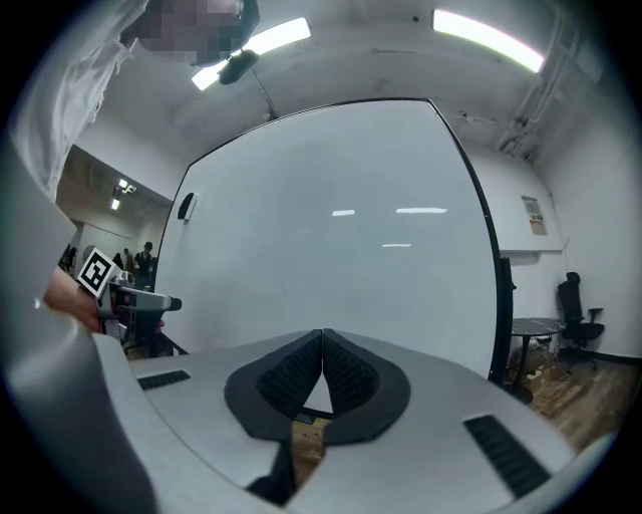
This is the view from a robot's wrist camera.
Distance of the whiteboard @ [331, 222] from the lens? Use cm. 33.0 cm
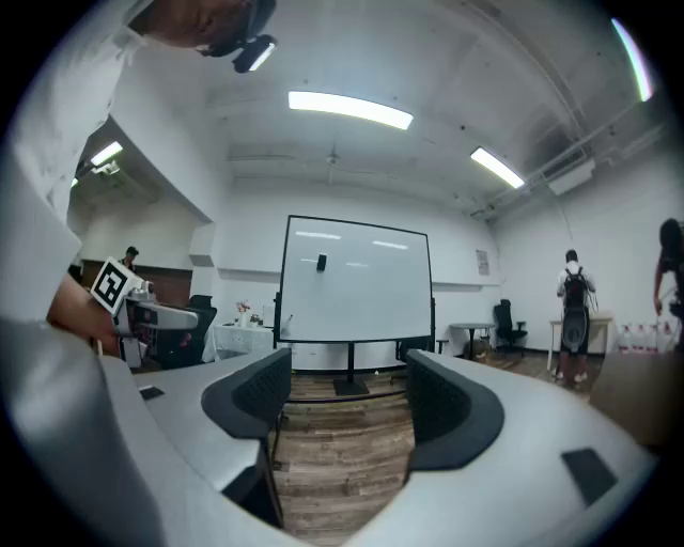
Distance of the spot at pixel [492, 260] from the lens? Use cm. 312.7 cm
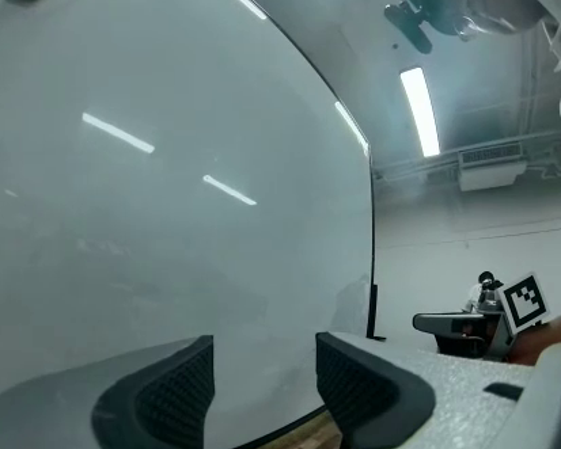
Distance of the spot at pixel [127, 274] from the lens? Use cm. 15.9 cm
